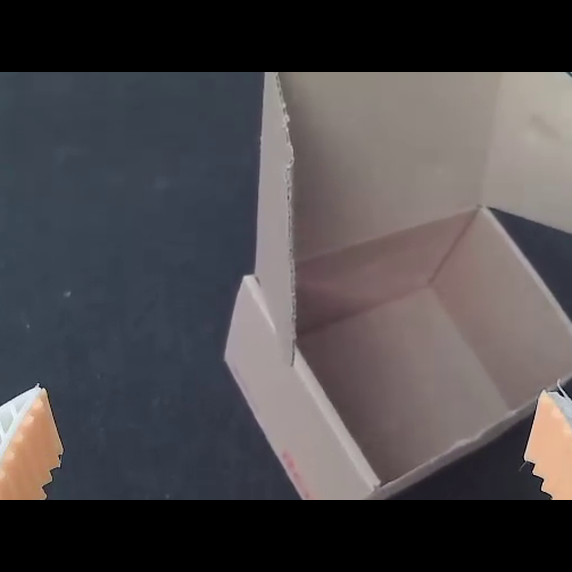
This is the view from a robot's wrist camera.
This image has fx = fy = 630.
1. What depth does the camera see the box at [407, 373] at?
The box at [407, 373] lies at roughly 41.4 cm from the camera.
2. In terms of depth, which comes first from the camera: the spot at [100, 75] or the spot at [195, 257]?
In the comparison between the spot at [100, 75] and the spot at [195, 257], the closer to the camera is the spot at [195, 257].
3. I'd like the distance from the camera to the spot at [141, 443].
The spot at [141, 443] is at a depth of 34.8 cm.
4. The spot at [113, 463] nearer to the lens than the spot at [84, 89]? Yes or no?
yes
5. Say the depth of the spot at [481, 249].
Looking through the camera, the spot at [481, 249] is about 39.9 cm away.
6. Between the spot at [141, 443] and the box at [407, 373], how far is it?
The Euclidean distance from the box at [407, 373] to the spot at [141, 443] measures 18.2 cm.
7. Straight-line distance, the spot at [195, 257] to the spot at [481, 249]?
The actual distance between the spot at [195, 257] and the spot at [481, 249] is close to 19.6 cm.
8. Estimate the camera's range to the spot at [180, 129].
The camera is separated from the spot at [180, 129] by 51.1 cm.
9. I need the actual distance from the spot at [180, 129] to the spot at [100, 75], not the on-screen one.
The estimated distance from the spot at [100, 75] to the spot at [180, 129] is 11.0 cm.
